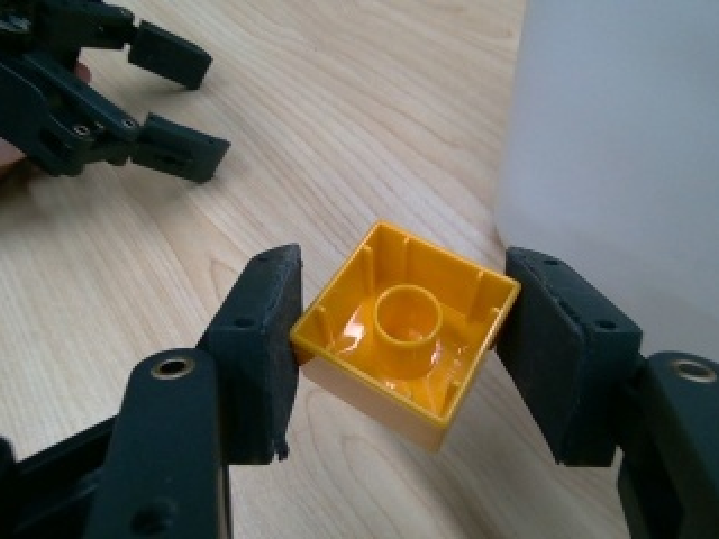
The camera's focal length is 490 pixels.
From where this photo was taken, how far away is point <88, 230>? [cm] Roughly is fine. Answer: I'd say 23 cm.
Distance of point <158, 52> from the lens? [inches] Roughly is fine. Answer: 10 in from the camera.
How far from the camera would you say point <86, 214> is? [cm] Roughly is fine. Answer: The camera is 24 cm from point <86, 214>.
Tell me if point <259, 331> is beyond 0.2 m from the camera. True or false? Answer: False
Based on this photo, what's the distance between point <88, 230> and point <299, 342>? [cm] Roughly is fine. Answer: Close to 19 cm.
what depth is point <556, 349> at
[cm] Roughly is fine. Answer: 8 cm or so.
